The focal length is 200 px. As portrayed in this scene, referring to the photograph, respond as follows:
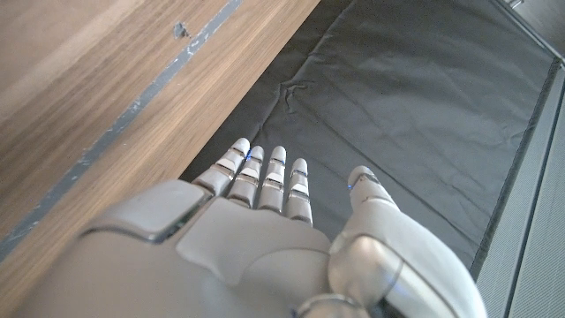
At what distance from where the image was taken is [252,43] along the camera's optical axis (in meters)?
0.345

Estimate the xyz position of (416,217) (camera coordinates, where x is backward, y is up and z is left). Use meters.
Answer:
(-0.572, -0.139, -0.380)

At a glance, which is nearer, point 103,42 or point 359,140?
point 103,42

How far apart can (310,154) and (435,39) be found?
23.12 inches

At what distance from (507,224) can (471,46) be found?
1.880ft

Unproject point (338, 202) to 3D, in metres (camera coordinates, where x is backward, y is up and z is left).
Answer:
(-0.522, -0.090, -0.140)

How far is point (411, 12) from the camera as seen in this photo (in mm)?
649

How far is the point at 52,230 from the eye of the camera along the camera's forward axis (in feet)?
0.630

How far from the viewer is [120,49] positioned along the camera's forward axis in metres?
0.145

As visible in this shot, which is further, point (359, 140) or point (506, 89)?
point (506, 89)

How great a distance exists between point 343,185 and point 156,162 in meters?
0.426

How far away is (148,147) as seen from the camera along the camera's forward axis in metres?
0.256

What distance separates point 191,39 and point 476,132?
861 mm

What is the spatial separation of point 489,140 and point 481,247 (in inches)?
13.02

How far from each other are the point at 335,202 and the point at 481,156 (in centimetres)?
54.8

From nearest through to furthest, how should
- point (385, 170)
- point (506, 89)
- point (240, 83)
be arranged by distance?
point (240, 83) → point (385, 170) → point (506, 89)

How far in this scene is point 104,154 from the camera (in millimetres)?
194

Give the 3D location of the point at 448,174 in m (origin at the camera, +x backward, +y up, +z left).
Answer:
(-0.613, -0.024, -0.506)

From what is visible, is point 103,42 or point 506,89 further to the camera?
point 506,89

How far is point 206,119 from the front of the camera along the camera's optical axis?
365 mm

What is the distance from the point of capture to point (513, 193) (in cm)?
66.5

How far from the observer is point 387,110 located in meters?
0.587

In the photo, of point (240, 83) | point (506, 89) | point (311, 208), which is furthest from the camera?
point (506, 89)
